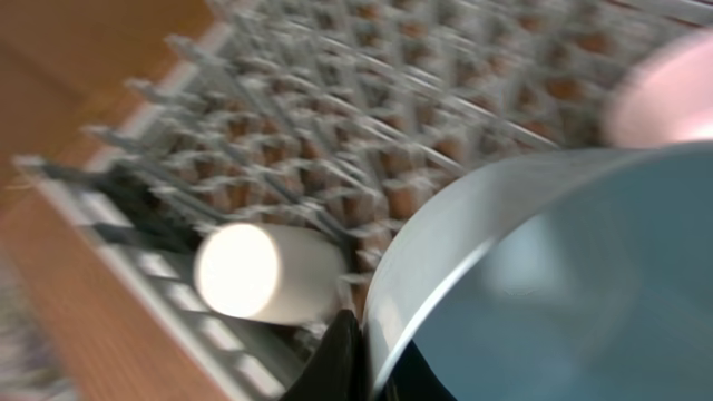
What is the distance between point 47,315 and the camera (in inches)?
14.44

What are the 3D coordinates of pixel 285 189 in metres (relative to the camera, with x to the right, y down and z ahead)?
(-0.068, -0.010, 0.336)

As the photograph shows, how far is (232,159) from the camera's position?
0.363 metres

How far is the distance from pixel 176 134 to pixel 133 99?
0.125m

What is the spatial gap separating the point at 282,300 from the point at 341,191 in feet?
0.396

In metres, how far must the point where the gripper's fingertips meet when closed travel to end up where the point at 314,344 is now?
0.201

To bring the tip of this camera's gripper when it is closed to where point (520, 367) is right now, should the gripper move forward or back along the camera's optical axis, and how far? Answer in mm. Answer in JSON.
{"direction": "forward", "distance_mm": 36}

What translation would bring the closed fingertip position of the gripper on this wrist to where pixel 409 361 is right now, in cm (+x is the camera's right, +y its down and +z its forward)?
(1.0, -0.5, -3.1)

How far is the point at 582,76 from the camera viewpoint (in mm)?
309

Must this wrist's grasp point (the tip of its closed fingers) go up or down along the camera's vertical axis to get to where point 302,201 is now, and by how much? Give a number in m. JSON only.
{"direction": "up", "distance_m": 0.033}

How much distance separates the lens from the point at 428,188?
30.6 centimetres

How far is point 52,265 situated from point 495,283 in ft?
1.510

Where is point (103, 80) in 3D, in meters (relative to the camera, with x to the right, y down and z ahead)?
(-0.319, -0.149, 0.446)

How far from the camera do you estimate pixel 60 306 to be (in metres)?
0.366

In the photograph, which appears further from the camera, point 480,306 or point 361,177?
point 361,177

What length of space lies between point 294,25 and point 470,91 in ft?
0.697

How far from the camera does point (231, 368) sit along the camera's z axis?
21.7cm

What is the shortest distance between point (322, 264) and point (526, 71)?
24.7 centimetres

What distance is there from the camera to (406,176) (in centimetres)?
31.4

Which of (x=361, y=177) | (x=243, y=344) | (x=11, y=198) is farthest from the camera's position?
(x=11, y=198)

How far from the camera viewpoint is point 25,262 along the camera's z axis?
0.399 metres

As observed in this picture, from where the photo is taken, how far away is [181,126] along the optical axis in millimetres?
387

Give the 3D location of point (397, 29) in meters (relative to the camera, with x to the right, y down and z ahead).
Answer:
(0.039, -0.176, 0.371)

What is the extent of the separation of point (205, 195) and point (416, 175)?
0.207m

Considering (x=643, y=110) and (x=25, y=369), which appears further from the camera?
(x=25, y=369)

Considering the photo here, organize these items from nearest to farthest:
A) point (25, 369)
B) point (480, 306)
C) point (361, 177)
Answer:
point (480, 306), point (361, 177), point (25, 369)
